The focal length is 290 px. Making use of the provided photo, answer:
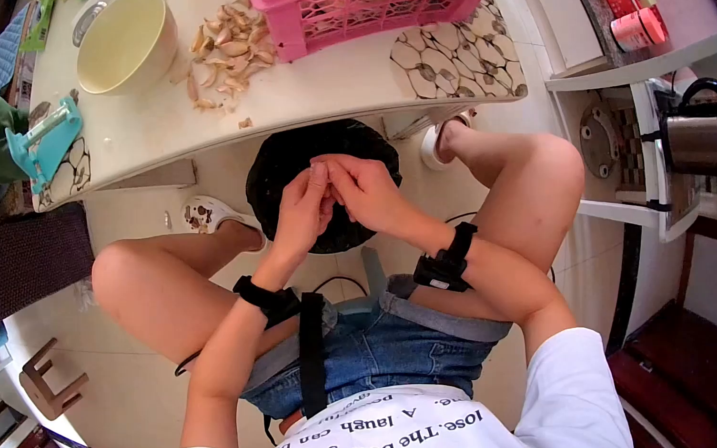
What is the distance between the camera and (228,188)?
74.8 cm

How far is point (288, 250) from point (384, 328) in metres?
0.203

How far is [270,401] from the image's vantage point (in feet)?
1.114

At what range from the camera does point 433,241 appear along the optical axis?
308mm

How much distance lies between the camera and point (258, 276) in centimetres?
30.7

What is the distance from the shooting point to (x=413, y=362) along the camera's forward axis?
34.2 cm

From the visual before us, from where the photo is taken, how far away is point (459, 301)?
1.196 ft

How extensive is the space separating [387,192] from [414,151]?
0.483 meters

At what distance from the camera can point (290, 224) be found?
31.0 centimetres

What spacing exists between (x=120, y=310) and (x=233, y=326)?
14.6 cm

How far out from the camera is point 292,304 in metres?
0.361

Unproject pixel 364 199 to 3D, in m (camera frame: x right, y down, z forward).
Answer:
(0.006, -0.026, 0.303)

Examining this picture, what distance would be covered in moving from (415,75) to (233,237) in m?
0.489

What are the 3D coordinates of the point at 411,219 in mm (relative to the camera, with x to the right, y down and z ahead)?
(55, -5, 303)

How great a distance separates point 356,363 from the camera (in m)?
0.340

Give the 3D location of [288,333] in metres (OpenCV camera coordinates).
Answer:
(-0.095, 0.153, 0.381)
